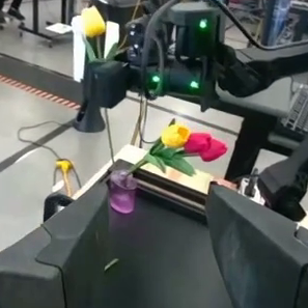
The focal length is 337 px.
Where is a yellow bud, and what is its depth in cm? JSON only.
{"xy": [173, 136], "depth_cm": 49.1}
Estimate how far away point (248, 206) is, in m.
0.086
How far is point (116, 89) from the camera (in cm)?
47.7
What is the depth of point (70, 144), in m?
2.450
